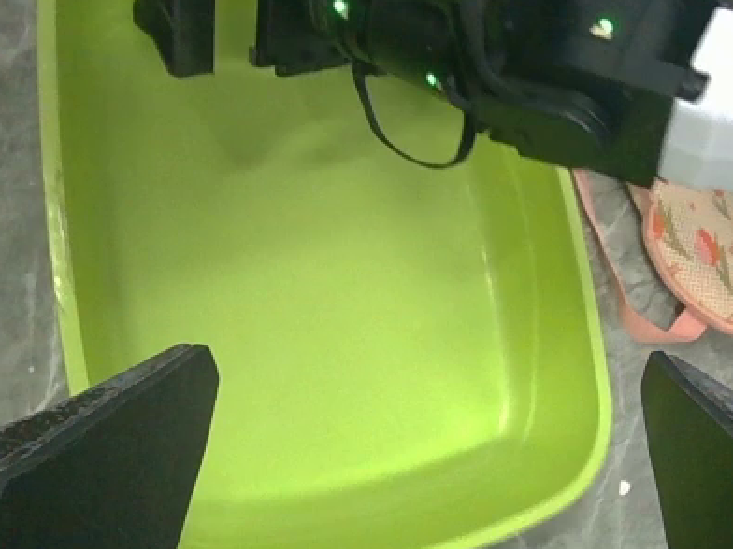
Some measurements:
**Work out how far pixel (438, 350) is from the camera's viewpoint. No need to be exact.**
about 20 in

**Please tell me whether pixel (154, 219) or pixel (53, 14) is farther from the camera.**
pixel (154, 219)

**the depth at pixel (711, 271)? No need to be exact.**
about 22 in

